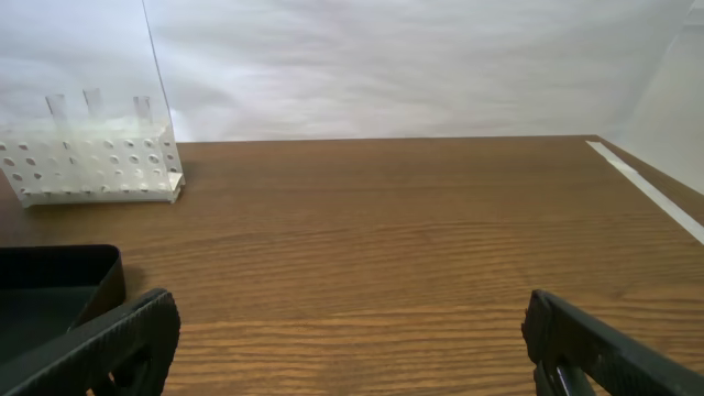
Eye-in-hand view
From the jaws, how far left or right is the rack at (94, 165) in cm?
32.2 cm left
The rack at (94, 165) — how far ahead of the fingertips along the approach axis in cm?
28.4 cm
